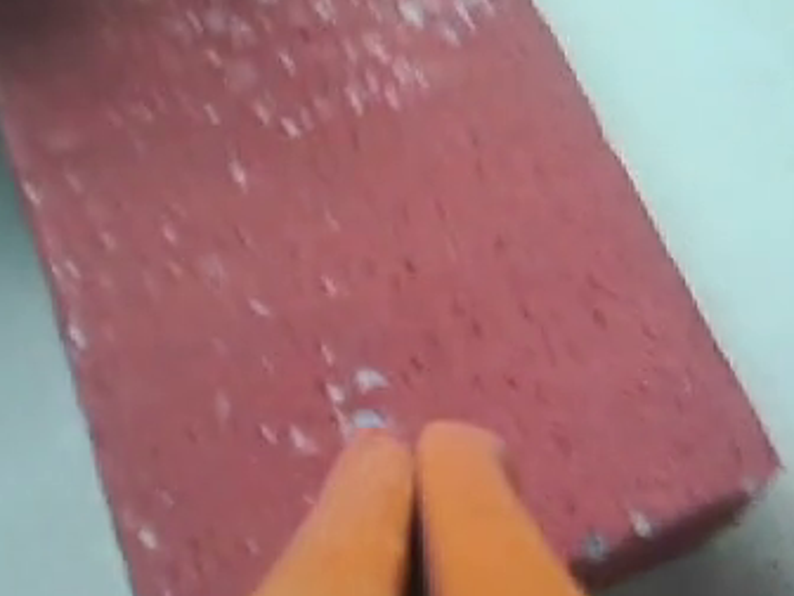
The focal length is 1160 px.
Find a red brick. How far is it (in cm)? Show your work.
Pixel: (327, 188)
Opposite edges: (29, 211), (562, 56)
Size in the image = √((562 − 29)² + (211 − 56)²) = 555 px
Physical size ≈ 10.9 cm
Depth = focal length × physical size ÷ size in the image = 1160 × 10.9 ÷ 555 = 22.8 cm
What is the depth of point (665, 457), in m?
0.20
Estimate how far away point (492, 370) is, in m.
0.21
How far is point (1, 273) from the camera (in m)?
0.27
